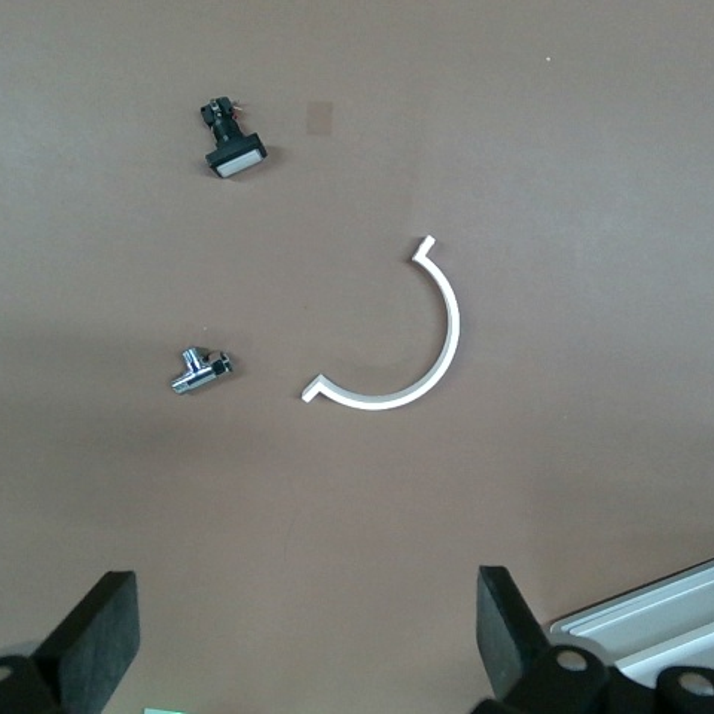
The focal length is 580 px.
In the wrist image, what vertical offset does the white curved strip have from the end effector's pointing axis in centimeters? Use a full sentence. The gripper's vertical error to the white curved strip, expressed in its own frame, is 0.6 cm up.
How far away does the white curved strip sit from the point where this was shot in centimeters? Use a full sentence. The range from the camera to the white curved strip is 55.5 cm.
